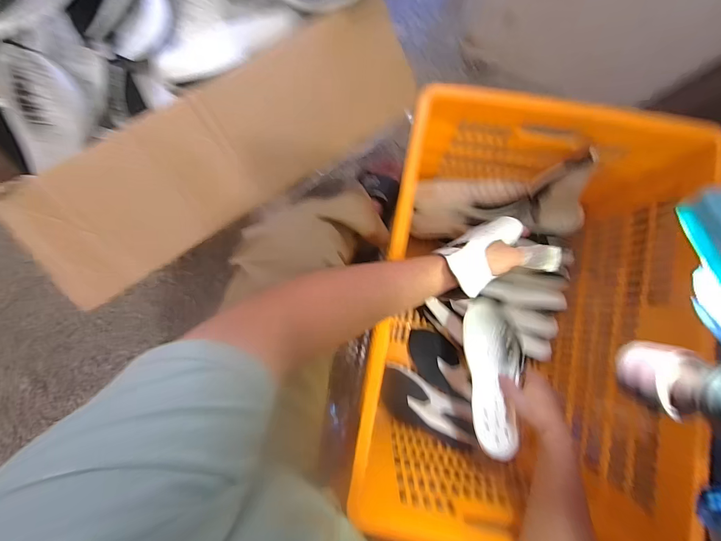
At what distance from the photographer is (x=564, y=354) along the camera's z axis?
2.467 feet

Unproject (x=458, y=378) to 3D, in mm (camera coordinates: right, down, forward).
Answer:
(241, 263, 773)

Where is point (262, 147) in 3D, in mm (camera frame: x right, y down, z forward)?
(-144, -181, 466)

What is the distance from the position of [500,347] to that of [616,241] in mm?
348

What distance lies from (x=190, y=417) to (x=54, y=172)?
1.318 ft

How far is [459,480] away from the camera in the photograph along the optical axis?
59.7 cm

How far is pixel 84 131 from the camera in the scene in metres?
0.46

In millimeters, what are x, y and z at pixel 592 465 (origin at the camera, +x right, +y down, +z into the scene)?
(445, 375, 608)

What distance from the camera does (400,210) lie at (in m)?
0.49

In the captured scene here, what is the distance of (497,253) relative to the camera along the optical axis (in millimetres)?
396

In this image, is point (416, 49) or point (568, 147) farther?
point (416, 49)

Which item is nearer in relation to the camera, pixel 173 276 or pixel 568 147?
pixel 568 147

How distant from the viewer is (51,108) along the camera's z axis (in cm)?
44.5

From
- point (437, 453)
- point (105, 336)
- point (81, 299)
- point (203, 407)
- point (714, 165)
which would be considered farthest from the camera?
point (105, 336)

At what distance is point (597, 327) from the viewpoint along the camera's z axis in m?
0.66

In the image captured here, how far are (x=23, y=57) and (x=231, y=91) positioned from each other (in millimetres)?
244

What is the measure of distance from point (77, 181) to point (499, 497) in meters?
0.80

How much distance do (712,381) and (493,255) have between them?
0.22 metres

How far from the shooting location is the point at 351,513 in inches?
16.98

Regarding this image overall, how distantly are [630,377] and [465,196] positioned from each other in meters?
0.54

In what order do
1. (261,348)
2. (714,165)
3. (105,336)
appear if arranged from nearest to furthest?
(261,348)
(714,165)
(105,336)

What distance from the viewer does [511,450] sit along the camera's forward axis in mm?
553

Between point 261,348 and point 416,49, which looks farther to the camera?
point 416,49
